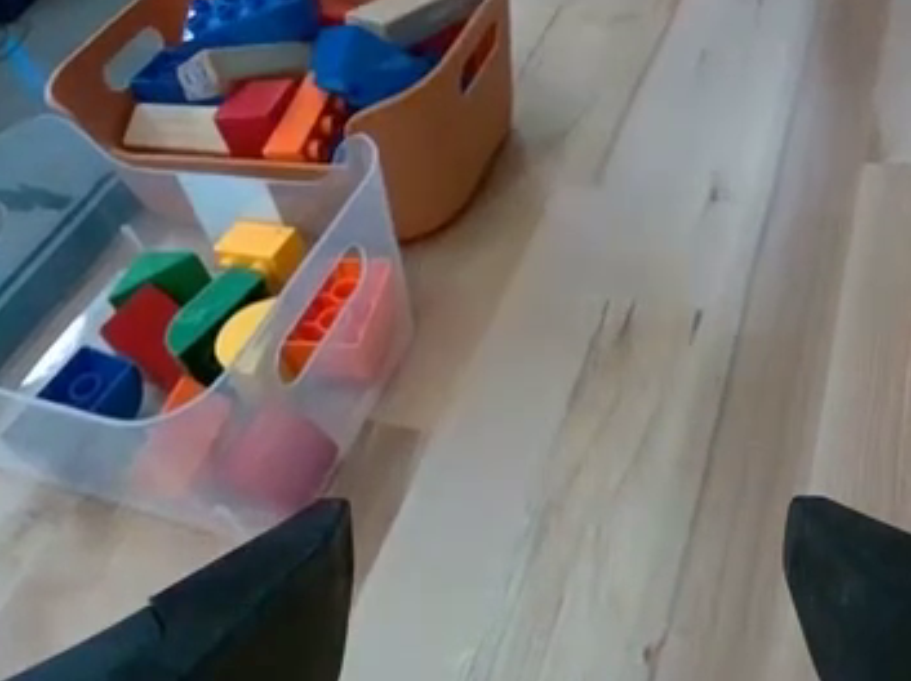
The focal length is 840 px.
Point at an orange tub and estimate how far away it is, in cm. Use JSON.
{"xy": [440, 125], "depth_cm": 34.9}
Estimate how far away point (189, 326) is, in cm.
32.4
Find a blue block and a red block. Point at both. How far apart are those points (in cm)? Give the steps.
Blue block: pixel (96, 385), depth: about 32.8 cm
Red block: pixel (256, 104), depth: about 37.0 cm
Gap across the image: about 13.5 cm
Depth gap = 37.0 - 32.8 = 4.2 cm
Straight-line distance = sqrt(gap across the image^2 + depth gap^2) = sqrt(13.5^2 + 4.2^2) = 14.1 cm
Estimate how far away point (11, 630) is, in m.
0.30
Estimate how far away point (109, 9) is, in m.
3.17
